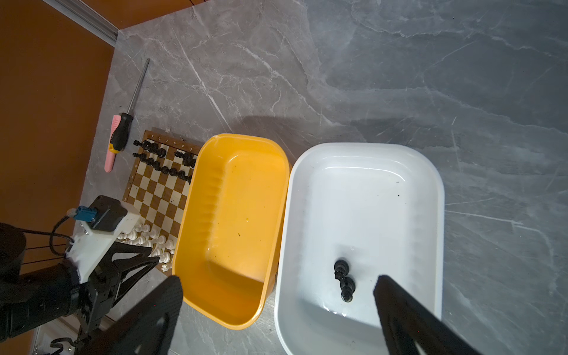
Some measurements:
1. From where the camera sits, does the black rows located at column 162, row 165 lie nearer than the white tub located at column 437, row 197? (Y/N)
N.
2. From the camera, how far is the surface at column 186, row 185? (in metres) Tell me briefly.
0.39 meters.
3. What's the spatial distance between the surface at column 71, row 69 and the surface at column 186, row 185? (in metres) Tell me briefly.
Roughly 0.52 meters.
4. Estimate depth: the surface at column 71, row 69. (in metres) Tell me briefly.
Looks like 0.56 meters.
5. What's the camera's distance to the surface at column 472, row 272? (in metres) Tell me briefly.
0.23 meters from the camera.
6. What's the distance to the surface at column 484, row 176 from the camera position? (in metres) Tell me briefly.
Approximately 0.24 meters.
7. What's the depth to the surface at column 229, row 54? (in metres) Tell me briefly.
I'd say 0.43 meters.
